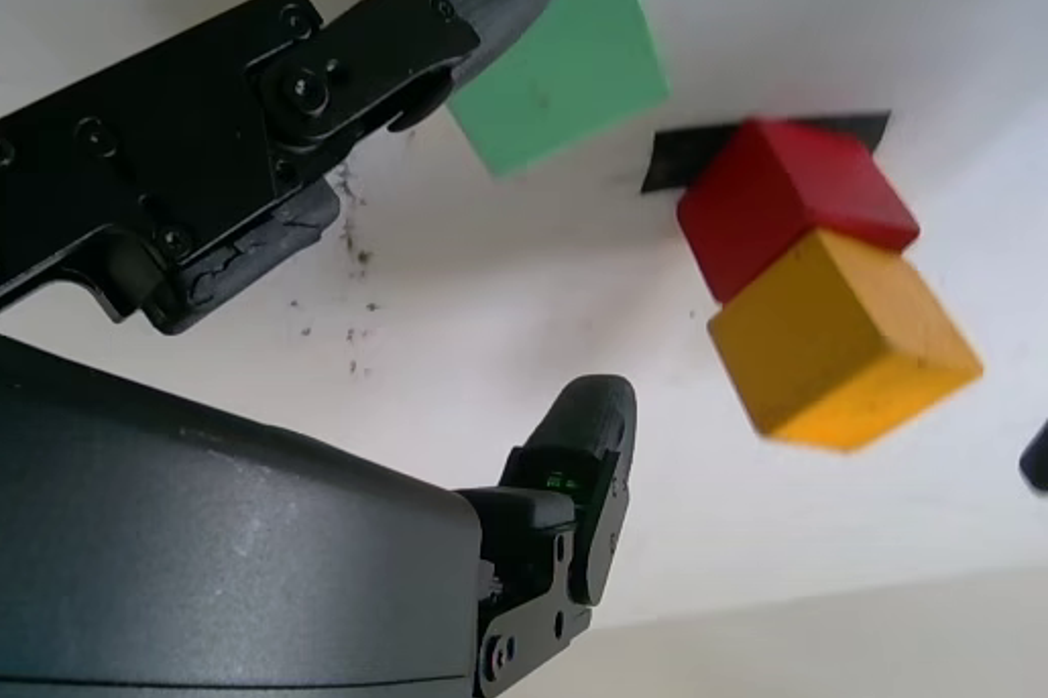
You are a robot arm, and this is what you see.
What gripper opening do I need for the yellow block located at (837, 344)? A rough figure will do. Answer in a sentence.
To grasp the yellow block located at (837, 344), the gripper must open about 6 cm.

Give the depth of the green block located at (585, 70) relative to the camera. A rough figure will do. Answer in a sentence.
The distance between the lens and the green block located at (585, 70) is 19 cm.

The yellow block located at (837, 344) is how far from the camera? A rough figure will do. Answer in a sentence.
The depth of the yellow block located at (837, 344) is 22 cm.

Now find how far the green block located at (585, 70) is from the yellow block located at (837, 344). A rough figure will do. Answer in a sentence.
The segment joining the yellow block located at (837, 344) and the green block located at (585, 70) has a length of 11 cm.

